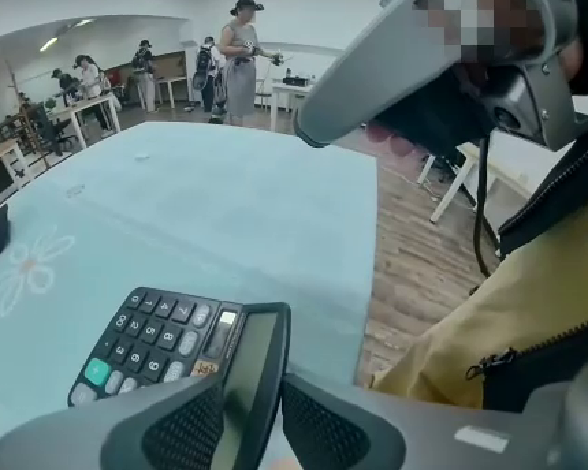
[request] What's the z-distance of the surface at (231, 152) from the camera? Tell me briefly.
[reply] Depth: 16.5in.
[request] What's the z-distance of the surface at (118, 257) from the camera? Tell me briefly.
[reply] Depth: 7.1in.
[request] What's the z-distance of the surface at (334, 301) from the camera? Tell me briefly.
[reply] Depth: 7.5in.
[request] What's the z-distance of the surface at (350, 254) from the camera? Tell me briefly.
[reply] Depth: 9.5in.
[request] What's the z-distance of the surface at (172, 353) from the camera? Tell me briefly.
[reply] Depth: 4.3in.
